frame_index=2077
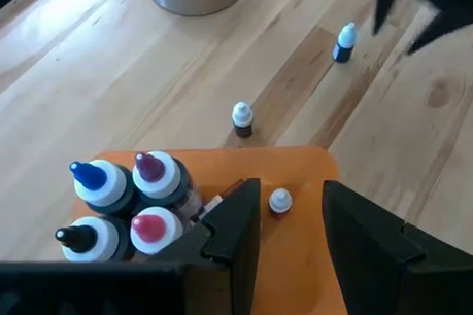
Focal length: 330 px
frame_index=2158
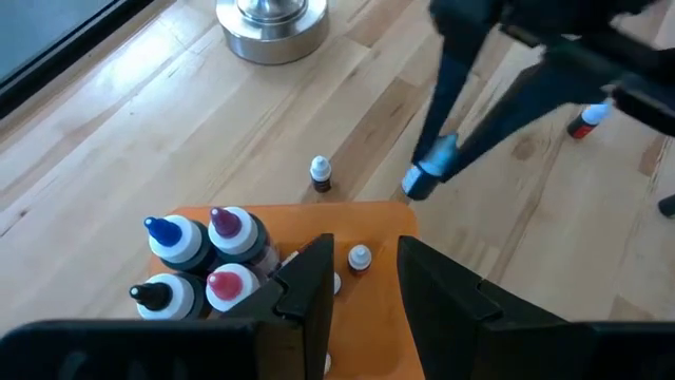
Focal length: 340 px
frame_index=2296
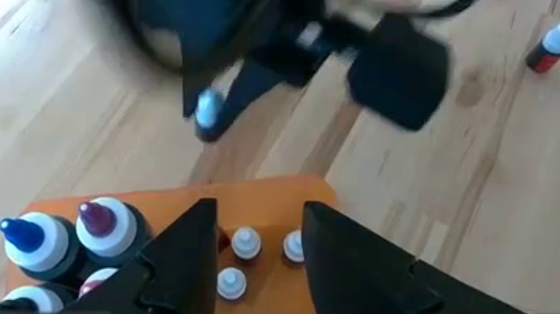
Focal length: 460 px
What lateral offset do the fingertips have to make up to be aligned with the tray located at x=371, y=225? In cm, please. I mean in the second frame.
1.8cm right, more or less.

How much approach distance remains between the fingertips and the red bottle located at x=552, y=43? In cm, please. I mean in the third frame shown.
24.8cm in the pointing direction.

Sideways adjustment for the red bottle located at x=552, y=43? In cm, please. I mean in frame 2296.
23.3cm right, more or less.

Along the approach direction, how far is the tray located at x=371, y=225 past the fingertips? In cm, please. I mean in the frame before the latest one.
Something like 18.7cm.

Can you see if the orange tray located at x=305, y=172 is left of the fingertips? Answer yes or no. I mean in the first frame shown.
No.

